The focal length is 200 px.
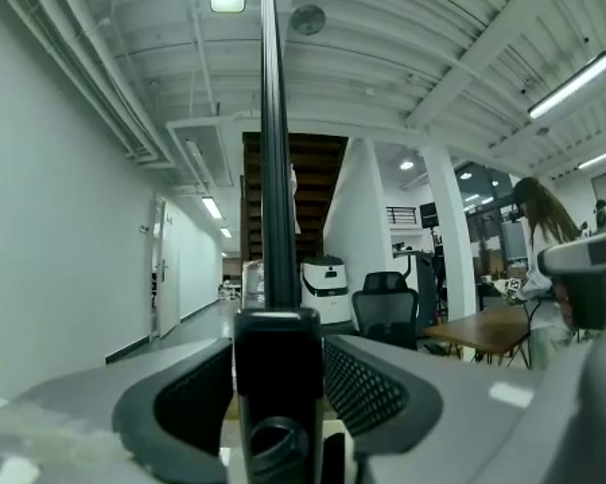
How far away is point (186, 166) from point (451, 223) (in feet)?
11.010

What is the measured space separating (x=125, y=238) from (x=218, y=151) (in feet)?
5.158

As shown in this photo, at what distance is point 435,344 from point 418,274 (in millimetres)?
1202

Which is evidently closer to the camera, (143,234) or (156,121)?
(156,121)

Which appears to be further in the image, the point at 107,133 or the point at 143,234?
the point at 143,234

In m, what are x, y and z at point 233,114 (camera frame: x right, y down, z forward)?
(-0.614, -1.190, 1.615)

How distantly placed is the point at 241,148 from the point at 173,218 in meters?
1.746

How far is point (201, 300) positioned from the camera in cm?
373.3

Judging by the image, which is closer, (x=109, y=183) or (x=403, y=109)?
(x=109, y=183)

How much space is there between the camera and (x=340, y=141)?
2286 millimetres

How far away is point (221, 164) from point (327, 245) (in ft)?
6.598

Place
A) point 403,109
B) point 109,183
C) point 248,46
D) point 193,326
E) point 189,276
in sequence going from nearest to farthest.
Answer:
point 248,46 → point 109,183 → point 403,109 → point 193,326 → point 189,276

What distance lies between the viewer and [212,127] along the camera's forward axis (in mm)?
1918

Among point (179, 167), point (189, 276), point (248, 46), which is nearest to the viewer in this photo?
point (248, 46)

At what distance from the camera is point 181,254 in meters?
3.181

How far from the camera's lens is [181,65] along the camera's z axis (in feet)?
3.849

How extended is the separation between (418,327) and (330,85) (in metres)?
2.689

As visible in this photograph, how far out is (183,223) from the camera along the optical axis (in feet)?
10.990

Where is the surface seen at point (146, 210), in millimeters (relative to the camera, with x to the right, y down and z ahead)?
(-2044, -408, 2173)

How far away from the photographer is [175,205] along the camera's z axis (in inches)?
120.30

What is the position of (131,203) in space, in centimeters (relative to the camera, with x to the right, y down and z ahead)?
(-197.8, -44.0, 183.7)

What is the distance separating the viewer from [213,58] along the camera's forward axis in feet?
3.968

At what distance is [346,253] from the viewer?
104.87 inches
